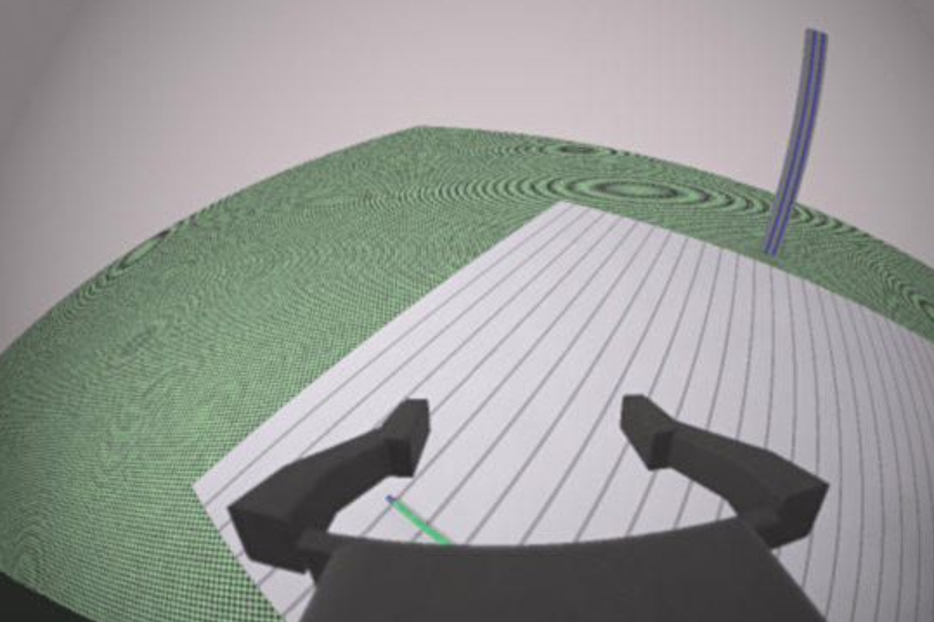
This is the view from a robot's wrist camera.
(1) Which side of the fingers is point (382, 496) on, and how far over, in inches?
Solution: left: 5.4in
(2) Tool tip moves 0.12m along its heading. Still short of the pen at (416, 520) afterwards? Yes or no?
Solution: yes
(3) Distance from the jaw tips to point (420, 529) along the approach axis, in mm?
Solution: around 169mm
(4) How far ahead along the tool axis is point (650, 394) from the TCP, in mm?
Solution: around 322mm
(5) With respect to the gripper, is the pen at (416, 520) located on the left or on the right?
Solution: left
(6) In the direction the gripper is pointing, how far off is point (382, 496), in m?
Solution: around 0.200m
